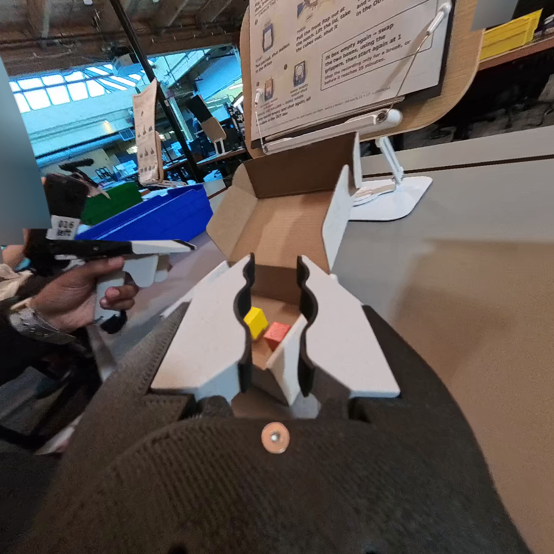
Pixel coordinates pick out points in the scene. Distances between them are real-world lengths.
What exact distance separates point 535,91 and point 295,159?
381.1cm

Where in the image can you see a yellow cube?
[255,323]

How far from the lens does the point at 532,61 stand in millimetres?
1145

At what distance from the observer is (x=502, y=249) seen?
0.240m

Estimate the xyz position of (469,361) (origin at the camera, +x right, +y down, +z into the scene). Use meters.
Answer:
(0.139, 0.061, 0.168)

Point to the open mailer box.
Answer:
[278, 228]

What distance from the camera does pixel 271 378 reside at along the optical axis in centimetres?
16.1

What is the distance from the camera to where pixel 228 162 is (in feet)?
9.271

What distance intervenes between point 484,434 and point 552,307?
4.82 inches

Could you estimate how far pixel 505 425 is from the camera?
135mm

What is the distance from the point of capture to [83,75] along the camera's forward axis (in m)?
4.914

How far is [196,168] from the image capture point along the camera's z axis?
1.698 m

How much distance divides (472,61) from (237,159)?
111.03 inches

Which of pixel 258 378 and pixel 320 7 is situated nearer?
pixel 258 378

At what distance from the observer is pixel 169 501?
41mm

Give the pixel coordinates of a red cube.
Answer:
(278, 332)

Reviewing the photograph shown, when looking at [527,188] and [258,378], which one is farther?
[527,188]

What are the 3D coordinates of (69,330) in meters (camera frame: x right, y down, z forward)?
(-0.271, 0.070, 0.304)

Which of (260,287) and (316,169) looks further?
(260,287)

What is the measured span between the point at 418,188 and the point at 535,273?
9.69 inches
